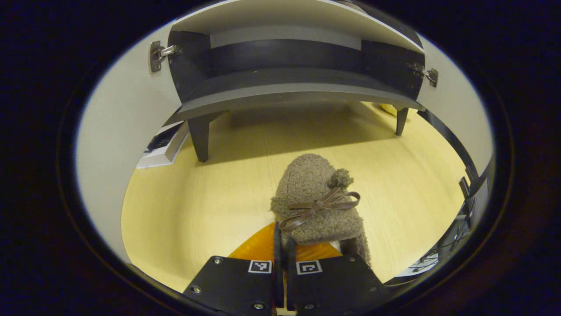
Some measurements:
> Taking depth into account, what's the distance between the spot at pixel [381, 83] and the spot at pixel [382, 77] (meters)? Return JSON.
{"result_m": 0.025}
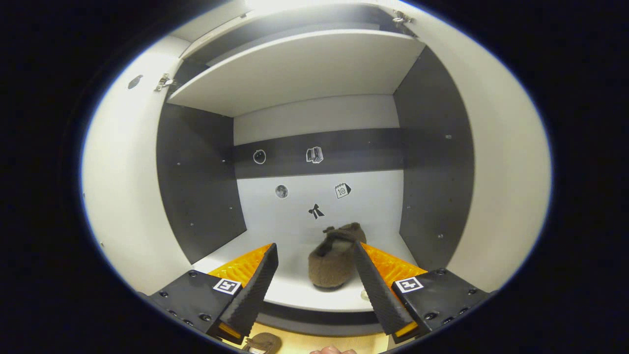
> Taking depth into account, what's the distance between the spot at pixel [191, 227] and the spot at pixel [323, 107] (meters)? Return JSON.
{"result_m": 0.478}
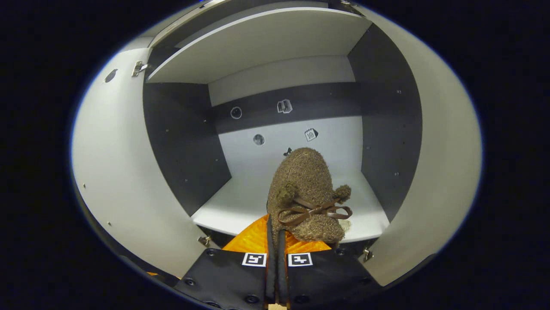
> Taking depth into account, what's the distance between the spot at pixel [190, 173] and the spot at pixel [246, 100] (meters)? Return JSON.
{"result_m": 0.308}
